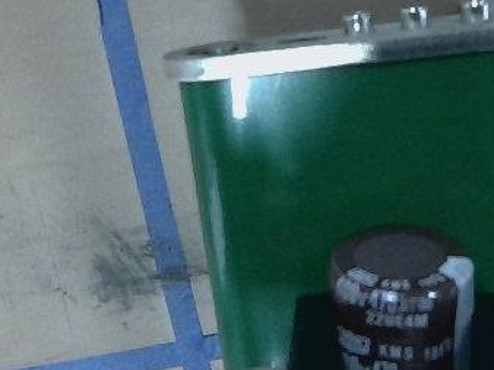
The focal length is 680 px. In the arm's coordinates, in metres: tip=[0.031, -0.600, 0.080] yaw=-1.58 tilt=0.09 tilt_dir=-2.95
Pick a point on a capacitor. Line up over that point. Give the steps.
Capacitor: pixel (401, 280)
Where the gripper would land: (396, 335)
Error right in the image ≈ 0.000 m
Error up in the image ≈ 0.024 m
Image right, in the arm's axes = (cos(yaw), sin(yaw)) = (cos(-1.58), sin(-1.58)) = (-0.009, -1.000)
Image up, in the arm's axes = (-sin(yaw), cos(yaw)) = (1.000, -0.009)
Move = error right * image right + error up * image up = 0.000 * (-0.009, -1.000) + 0.024 * (1.000, -0.009) = (0.024, 0.000) m
Goal = tip + move = (0.031, -0.600) + (0.024, 0.000) = (0.055, -0.600) m
Distance to move = sqrt(0.024^2 + 0.000^2) = 0.024 m
Already lined up (within 0.02 m)? 0.024 >= 0.02, so no
